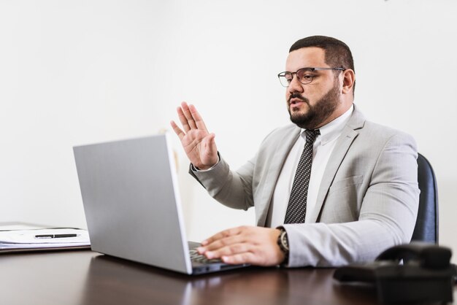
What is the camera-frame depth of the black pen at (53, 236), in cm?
146.1
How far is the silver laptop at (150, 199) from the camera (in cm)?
100.5
